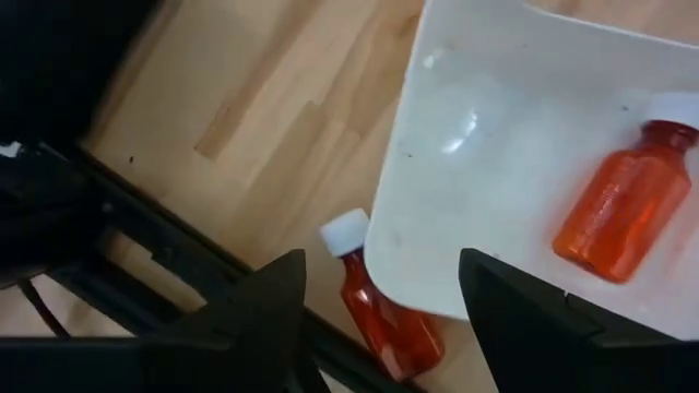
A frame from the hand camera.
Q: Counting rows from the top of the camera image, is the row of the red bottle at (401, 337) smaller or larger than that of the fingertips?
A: larger
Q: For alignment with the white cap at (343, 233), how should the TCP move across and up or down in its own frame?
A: left 1.6 centimetres / down 3.8 centimetres
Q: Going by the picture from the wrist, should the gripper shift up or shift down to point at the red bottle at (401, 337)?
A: down
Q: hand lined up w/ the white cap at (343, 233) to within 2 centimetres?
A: no
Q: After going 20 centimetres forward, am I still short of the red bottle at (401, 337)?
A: no
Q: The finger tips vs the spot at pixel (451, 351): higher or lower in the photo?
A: higher
